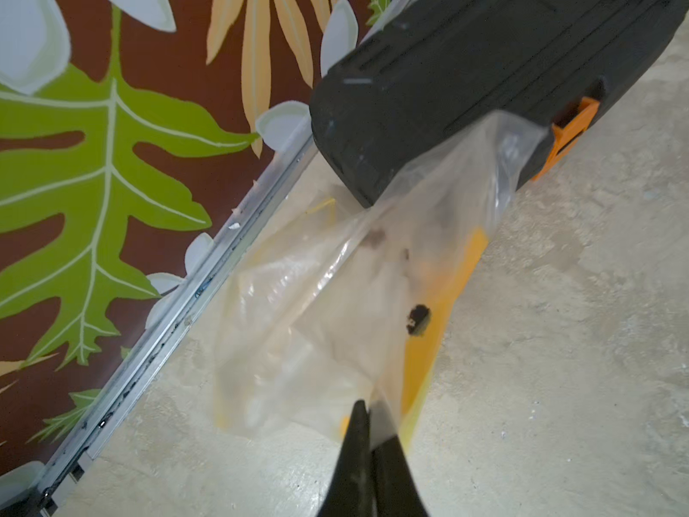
Q1. Is it the point at column 127, row 441 or the ribbed black case at column 471, row 90 that's farther from the camera?
A1. That would be the point at column 127, row 441.

Q2. Is it the point at column 185, row 359 or the point at column 284, row 464 that's farther from the camera?
A2. That would be the point at column 185, row 359.

Q3. Is it the point at column 616, row 242 or the point at column 308, row 61 that's farther from the camera?
A3. That would be the point at column 308, row 61.

Q4. how far is the point at column 667, row 469 from the ribbed black case at column 471, row 90 in real life
Measure in centimeters.
A4. My estimate is 24.5 cm.

Q5. Where along the depth axis is the point at column 667, row 469, counting from the camera? Measure in centimeters.
A5. It's roughly 15.8 cm from the lens.

Q6. Estimate depth: the point at column 29, row 263. Measure in centimeters.
A6. 19.5 cm from the camera.

Q7. How far are the point at column 185, row 359 and the point at column 29, row 263 from each other? Measure in centimeters.
A7. Best guess: 11.0 cm.

